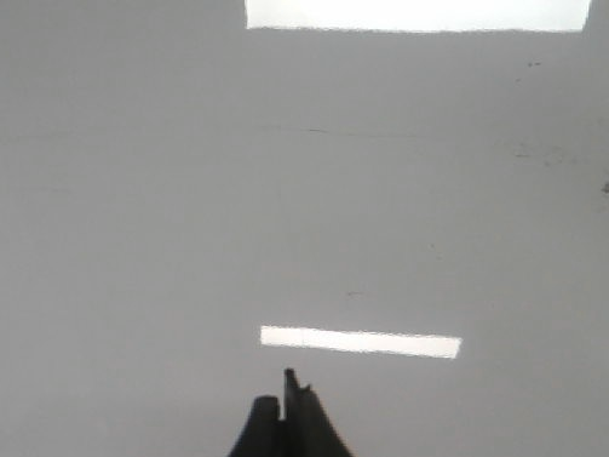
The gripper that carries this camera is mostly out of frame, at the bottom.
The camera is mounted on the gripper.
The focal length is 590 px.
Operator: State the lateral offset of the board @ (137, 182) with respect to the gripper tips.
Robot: 3.5 inches left.
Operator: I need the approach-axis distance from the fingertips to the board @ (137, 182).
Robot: Approx. 10.2 inches.
